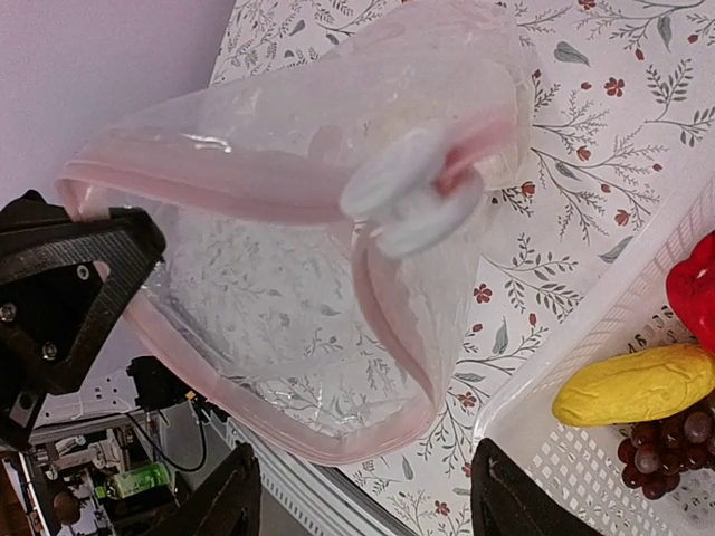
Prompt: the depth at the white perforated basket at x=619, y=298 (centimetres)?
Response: 15.3

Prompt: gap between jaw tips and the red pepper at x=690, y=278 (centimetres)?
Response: 21.7

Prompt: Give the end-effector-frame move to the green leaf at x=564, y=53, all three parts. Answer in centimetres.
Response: right: 16.5, then up: 13.9, then forward: 22.8

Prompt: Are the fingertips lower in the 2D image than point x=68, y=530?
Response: no

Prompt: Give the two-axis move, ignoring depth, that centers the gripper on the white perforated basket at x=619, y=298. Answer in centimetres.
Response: right: 12.4, then up: 0.8

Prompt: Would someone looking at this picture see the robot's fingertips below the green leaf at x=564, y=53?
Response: yes

